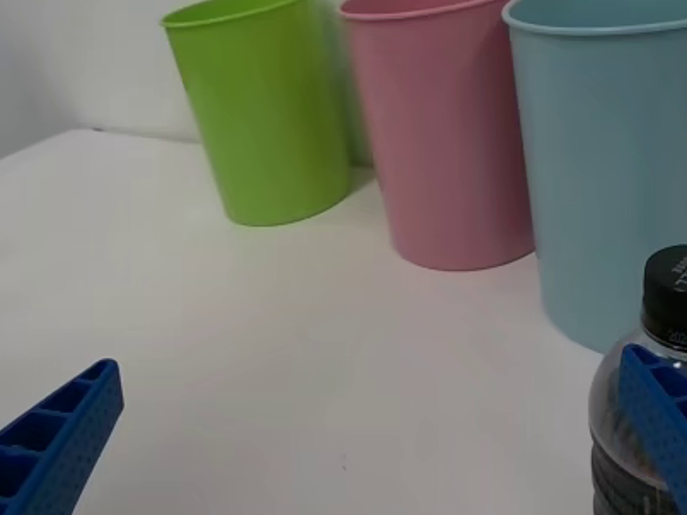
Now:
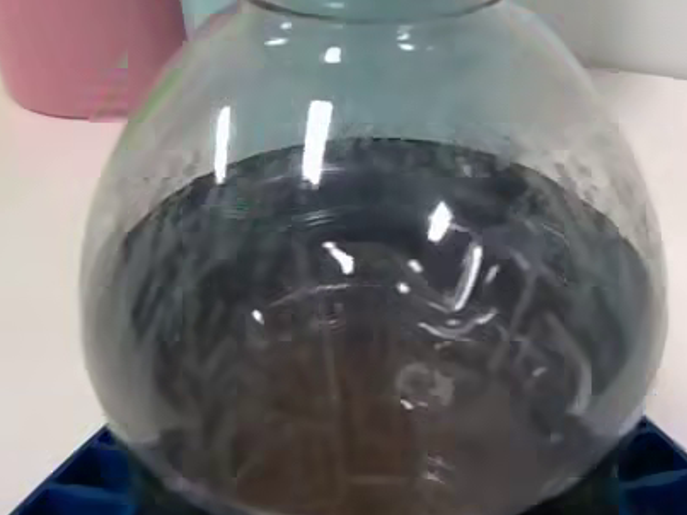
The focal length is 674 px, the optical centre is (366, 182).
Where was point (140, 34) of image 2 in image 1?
[491, 218]
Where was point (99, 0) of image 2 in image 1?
[468, 200]
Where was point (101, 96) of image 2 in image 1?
[463, 257]
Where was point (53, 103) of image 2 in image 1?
[431, 260]
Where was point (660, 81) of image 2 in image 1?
out of view
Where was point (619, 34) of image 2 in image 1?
out of view
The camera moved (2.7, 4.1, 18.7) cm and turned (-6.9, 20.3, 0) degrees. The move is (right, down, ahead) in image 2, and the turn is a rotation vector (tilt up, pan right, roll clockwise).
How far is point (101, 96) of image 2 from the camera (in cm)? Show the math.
In image 1: (463, 257)
Lens distortion: small
Corrected for the turn = (463, 257) rotated by (6.9, -20.3, 0) degrees = (221, 175)
Shift in x = 221 − 101 = 120 px
Pixels from centre = 221 − 366 = -145 px
Depth = (focal length × move right − pixels from centre × move ahead) ÷ shift = (674 × 2.7 − (-145) × 18.7) ÷ 120 = (1819.8 − (-2711.5)) ÷ 120 = 4531.3 ÷ 120 = 37.8 cm
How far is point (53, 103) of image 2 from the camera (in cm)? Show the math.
In image 1: (431, 260)
Lens distortion: small
Corrected for the turn = (431, 260) rotated by (6.9, -20.3, 0) degrees = (188, 179)
Shift in x = 188 − 53 = 135 px
Pixels from centre = 188 − 366 = -178 px
Depth = (focal length × move right − pixels from centre × move ahead) ÷ shift = (674 × 2.7 − (-178) × 18.7) ÷ 135 = (1819.8 − (-3328.6)) ÷ 135 = 5148.4 ÷ 135 = 38.1 cm
